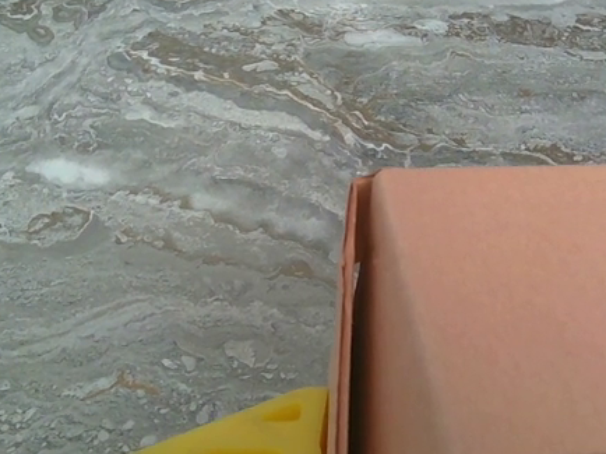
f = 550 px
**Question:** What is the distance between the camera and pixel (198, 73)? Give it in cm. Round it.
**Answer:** 25 cm

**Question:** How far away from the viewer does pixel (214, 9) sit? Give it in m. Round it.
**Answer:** 0.29 m

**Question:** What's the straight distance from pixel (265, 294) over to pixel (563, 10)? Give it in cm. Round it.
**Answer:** 24 cm

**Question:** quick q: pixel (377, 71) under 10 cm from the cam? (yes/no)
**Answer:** no

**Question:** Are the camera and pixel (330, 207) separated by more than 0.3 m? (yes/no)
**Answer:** no

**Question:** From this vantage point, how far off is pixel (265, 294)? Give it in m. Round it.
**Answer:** 0.18 m

